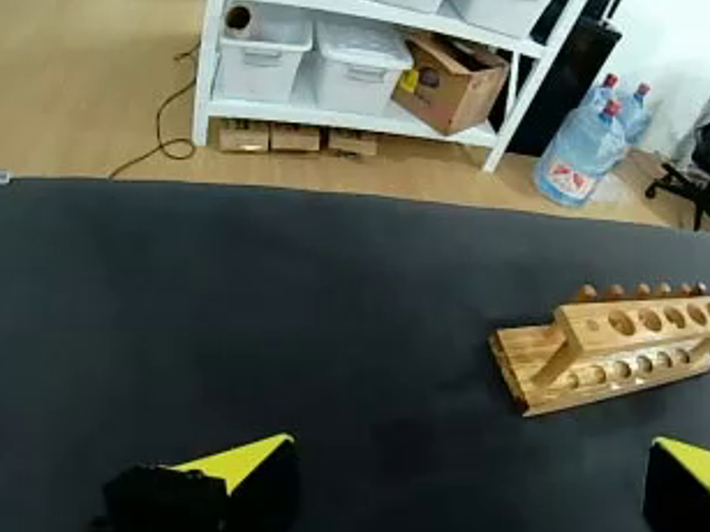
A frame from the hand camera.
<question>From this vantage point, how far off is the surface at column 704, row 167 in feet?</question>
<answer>5.8</answer>
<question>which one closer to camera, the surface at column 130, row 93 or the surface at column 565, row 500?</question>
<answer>surface at column 565, row 500</answer>
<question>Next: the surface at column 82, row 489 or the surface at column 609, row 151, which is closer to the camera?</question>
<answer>surface at column 82, row 489</answer>
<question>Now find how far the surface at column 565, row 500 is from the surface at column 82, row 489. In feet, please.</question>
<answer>1.0</answer>
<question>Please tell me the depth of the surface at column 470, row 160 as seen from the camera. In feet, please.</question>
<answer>6.3</answer>
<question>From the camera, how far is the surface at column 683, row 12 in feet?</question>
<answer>5.9</answer>
